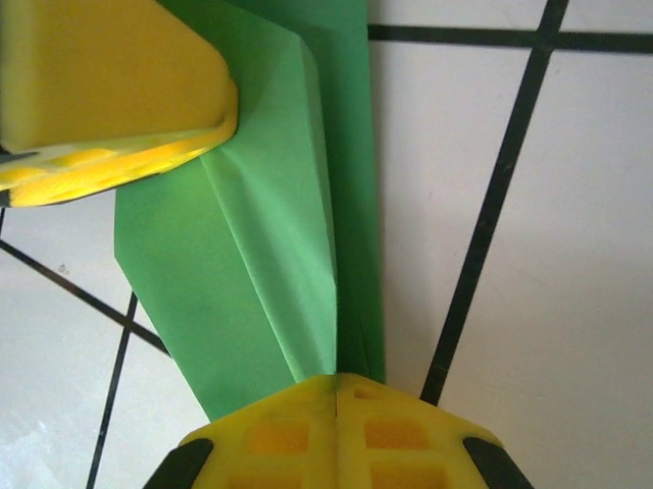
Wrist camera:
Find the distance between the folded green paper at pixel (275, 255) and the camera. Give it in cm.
10.1 cm
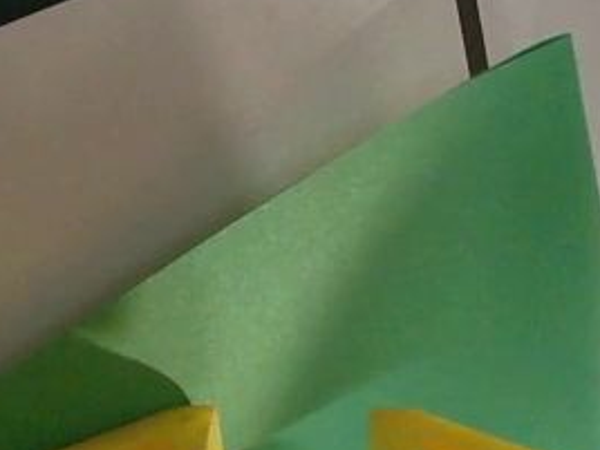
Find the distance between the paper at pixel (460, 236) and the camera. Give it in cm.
11.7 cm
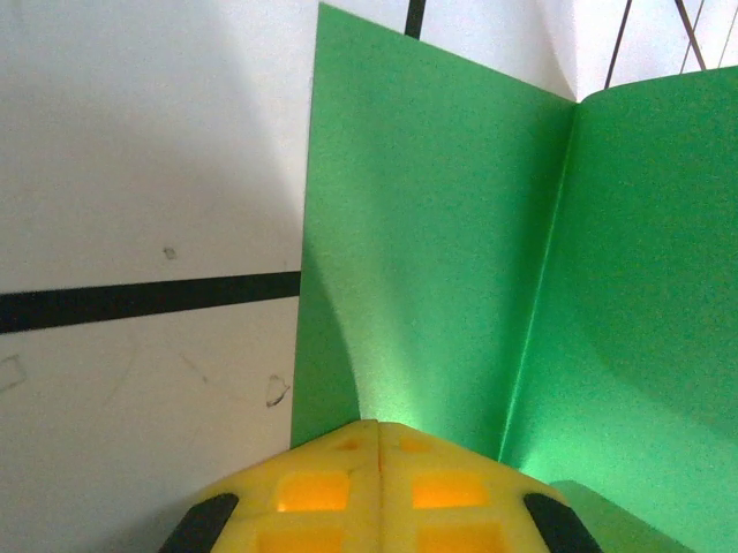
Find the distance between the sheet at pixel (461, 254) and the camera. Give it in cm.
9.9 cm
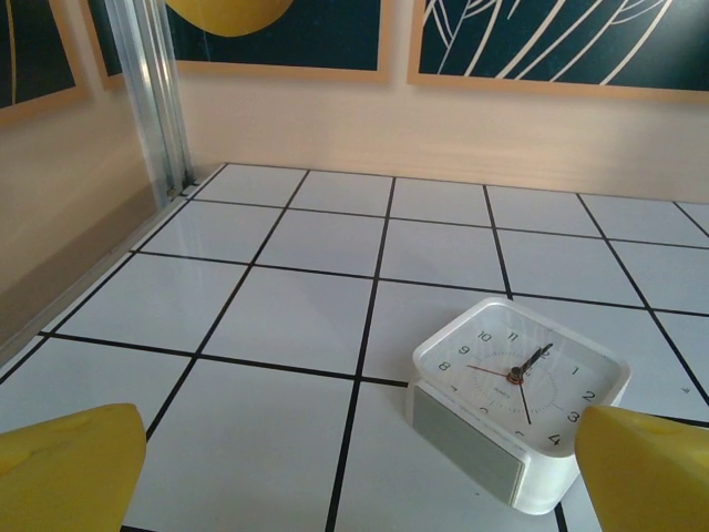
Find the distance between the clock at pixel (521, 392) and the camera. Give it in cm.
20.5 cm
